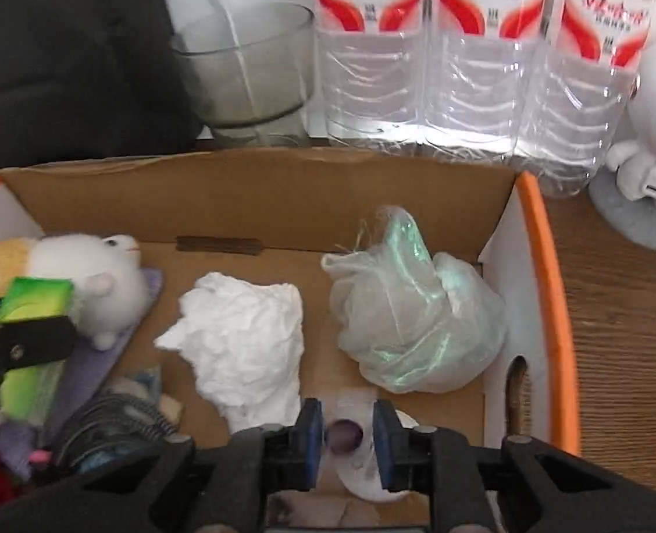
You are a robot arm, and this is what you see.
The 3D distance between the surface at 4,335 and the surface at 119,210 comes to 12.8 cm.
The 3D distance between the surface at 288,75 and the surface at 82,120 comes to 11.9 cm.
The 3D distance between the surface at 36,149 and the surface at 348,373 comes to 23.5 cm.
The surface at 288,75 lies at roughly 23.0 cm from the camera.
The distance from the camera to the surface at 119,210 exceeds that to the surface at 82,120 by 3.4 cm.
